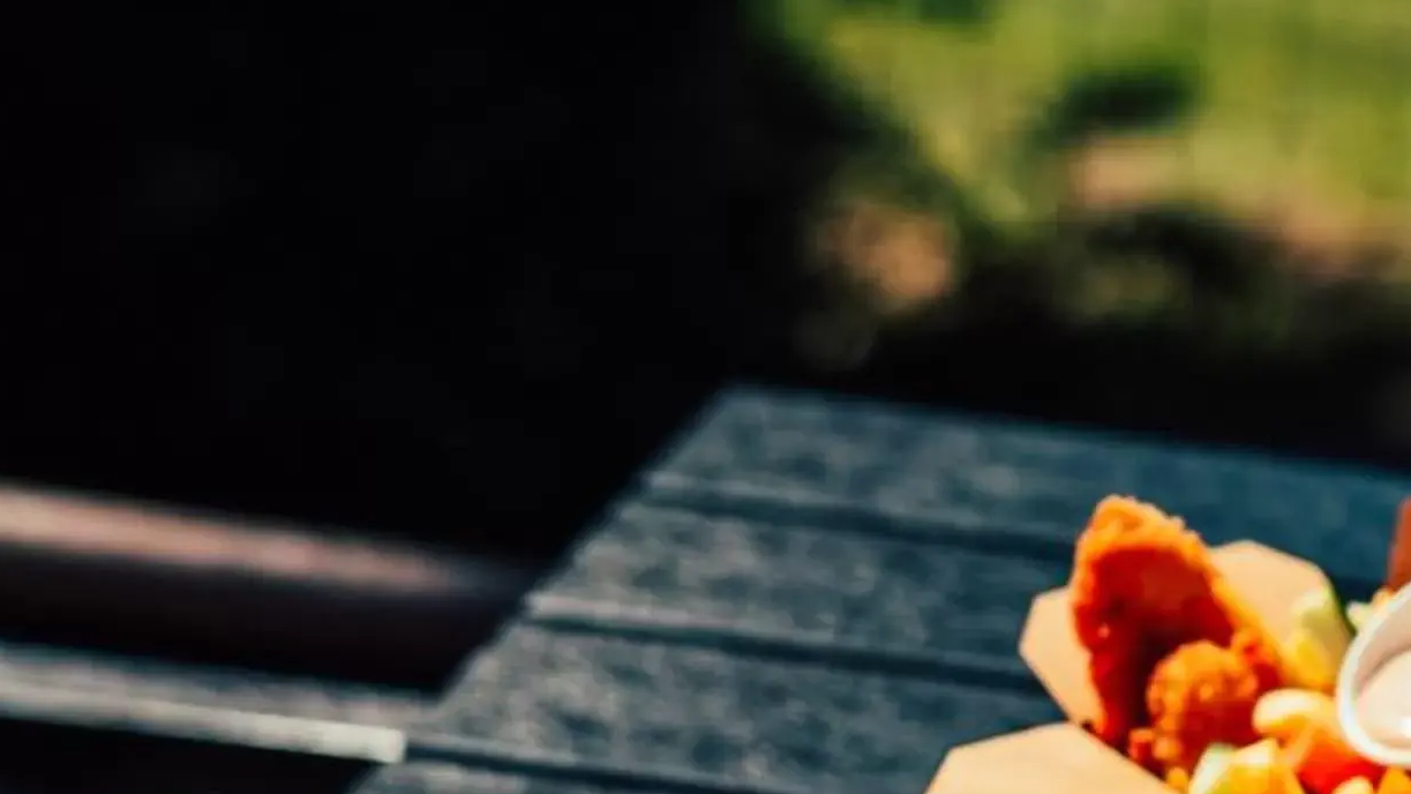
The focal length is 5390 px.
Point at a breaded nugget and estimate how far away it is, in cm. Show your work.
Position in the image: (1140, 605)
Opposite edges: (1119, 747), (1150, 508)
Apparent size = sqrt((1150 - 1119)^2 + (747 - 508)^2) = 241 px
True size ≈ 5.5 cm
Distance from the camera = focal length * true size / apparent size = 5390 * 5.5 / 241 = 123.0 cm
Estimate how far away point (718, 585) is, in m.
1.520
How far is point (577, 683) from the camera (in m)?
1.453
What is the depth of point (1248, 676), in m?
1.232
